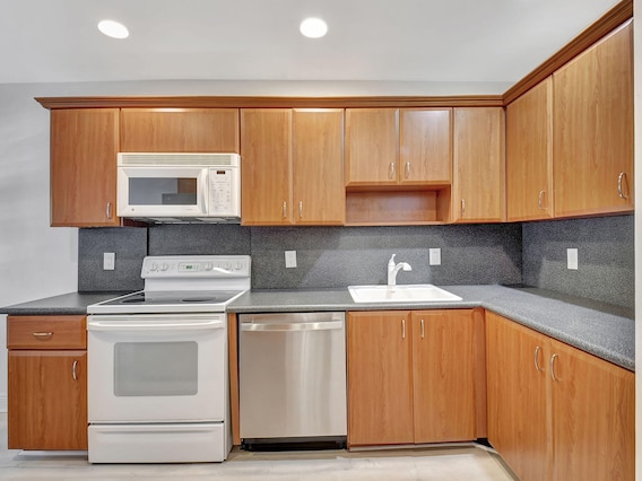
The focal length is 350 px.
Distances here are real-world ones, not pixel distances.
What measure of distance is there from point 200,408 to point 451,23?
2.59 m

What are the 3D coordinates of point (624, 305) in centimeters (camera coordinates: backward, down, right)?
(-167, 32, 149)

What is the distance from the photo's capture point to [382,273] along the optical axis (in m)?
2.60

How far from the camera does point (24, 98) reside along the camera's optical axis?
267cm

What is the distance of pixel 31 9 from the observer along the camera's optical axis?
198 centimetres

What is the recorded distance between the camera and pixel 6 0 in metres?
1.92

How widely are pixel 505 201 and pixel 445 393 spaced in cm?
128

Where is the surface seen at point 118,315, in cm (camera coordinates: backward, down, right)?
(-198, 41, -111)

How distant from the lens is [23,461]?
6.77ft

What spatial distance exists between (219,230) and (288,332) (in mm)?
1029

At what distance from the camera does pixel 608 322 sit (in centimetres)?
141

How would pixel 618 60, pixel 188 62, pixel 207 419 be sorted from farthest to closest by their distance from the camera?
pixel 188 62 > pixel 207 419 > pixel 618 60

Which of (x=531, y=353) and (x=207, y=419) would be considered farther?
(x=207, y=419)

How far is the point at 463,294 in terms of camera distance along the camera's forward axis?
2.22 meters

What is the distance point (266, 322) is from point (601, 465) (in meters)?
1.52

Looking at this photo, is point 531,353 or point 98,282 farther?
point 98,282

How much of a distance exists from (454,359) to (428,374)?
170 millimetres

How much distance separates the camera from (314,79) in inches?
104

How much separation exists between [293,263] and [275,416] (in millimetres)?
1022

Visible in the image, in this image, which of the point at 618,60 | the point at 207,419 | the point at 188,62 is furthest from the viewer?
the point at 188,62

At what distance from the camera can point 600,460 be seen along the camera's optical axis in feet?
3.62

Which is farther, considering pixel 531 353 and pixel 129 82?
pixel 129 82

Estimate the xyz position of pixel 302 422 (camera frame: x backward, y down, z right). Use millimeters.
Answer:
(-2007, 1036, -104)
